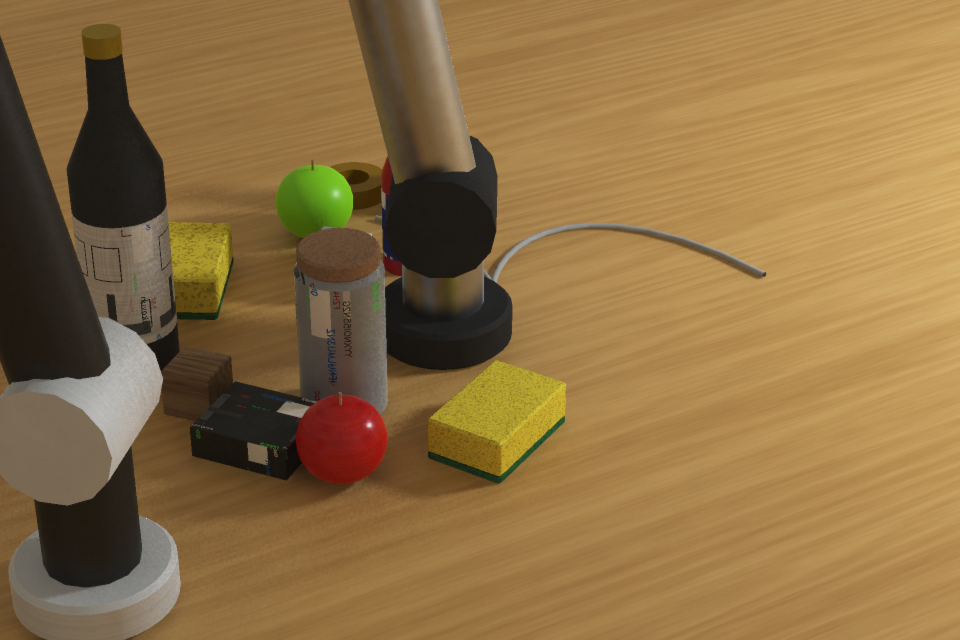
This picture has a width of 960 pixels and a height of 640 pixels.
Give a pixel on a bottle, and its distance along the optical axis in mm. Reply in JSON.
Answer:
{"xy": [121, 204], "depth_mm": 1549}

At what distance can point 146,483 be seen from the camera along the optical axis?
1520 mm

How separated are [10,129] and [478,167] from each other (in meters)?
0.51

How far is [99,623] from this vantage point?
52.89 inches

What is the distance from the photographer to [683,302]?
175.8 centimetres

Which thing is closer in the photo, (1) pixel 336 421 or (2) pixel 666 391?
(1) pixel 336 421

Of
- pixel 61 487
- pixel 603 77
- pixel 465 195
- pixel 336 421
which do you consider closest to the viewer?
pixel 61 487

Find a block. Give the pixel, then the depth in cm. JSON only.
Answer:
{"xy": [194, 382], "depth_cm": 157.2}

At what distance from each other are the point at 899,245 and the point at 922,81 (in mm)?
385

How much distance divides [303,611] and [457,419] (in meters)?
0.22

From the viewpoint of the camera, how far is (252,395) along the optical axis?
1.57m

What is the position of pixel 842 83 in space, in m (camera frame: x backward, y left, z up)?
(-2.164, -0.398, 0.259)

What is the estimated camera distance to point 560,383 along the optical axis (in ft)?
5.17

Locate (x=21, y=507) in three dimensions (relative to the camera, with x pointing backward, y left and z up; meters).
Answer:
(-1.493, 0.347, -0.142)

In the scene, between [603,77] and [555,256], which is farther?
[603,77]

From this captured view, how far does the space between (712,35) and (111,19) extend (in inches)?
27.62

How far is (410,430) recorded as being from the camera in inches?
62.35

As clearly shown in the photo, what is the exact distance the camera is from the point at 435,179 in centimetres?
158.1

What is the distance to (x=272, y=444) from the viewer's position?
4.974 feet
